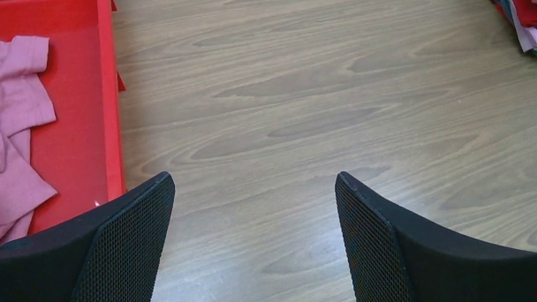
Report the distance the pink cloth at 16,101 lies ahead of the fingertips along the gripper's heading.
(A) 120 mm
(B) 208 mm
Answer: (B) 208 mm
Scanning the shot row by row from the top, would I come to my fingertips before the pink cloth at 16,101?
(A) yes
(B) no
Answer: (B) no
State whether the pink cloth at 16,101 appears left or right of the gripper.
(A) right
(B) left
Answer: (B) left
